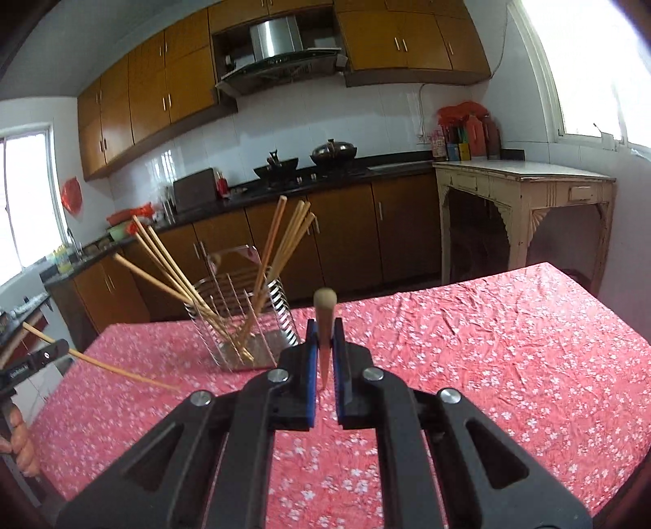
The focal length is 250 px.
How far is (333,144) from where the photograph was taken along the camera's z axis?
1.458 meters

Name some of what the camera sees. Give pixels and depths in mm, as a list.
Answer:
- cream side table [525, 203]: 590 mm

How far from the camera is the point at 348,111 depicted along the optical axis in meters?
1.668

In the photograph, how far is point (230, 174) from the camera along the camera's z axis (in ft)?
6.094

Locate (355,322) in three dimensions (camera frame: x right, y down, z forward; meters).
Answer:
(0.053, 0.097, 0.419)

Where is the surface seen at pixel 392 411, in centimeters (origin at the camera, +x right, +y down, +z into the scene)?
(1.9, 4.1, 6.0)

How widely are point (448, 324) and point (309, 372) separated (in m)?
0.349

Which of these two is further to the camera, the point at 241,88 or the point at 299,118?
the point at 299,118

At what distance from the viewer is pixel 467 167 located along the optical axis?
0.889 m

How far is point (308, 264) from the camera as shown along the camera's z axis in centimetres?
155.7

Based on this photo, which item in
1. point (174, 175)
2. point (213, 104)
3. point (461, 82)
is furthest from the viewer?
point (174, 175)

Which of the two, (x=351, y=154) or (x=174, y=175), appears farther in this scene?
(x=174, y=175)

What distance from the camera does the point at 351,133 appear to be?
173.6 centimetres

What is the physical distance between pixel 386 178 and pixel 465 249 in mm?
591

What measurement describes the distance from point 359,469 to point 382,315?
272mm

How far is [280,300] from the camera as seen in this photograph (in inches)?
13.08

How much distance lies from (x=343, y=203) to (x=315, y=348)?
4.483 ft

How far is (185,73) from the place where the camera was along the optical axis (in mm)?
1182
